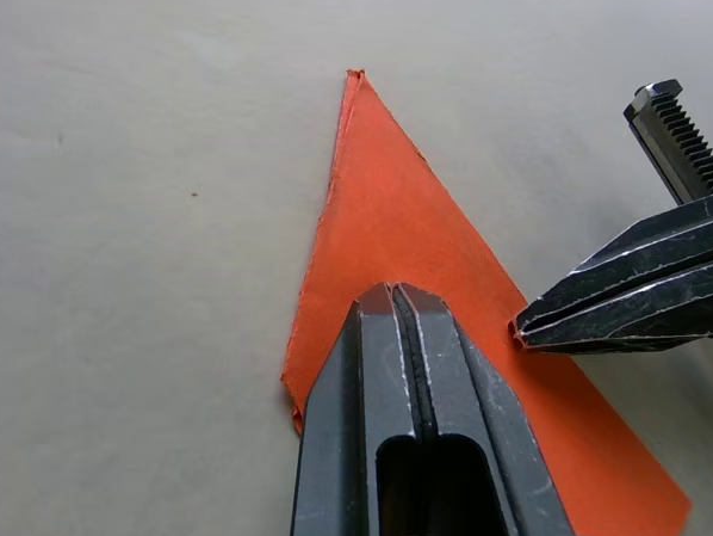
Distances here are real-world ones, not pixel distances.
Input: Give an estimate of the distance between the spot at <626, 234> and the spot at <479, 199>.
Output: 0.047 m.
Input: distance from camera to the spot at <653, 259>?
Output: 0.115 m.
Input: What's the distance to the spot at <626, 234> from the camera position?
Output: 0.121 m.
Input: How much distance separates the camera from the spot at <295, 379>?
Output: 0.098 m.
